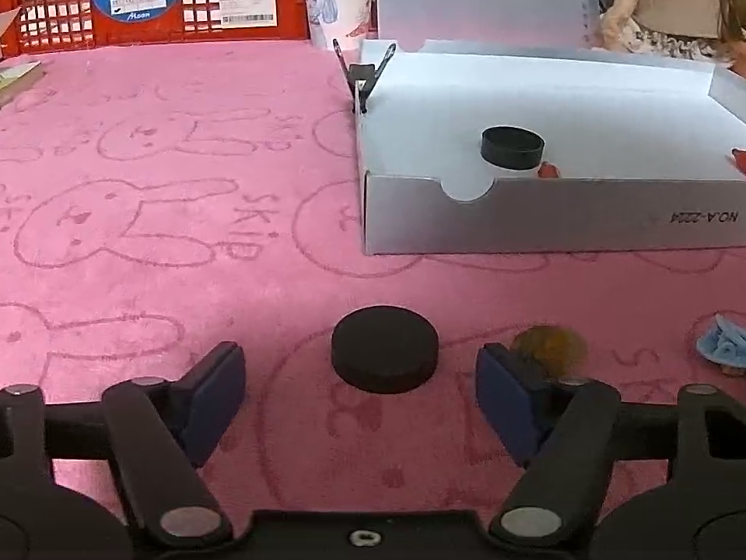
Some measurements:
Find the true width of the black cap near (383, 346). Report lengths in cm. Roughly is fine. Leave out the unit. 3
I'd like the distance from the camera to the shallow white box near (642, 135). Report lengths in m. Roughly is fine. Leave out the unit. 0.34
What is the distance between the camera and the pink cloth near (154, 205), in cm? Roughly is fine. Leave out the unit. 26
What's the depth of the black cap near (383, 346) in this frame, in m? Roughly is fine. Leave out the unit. 0.17
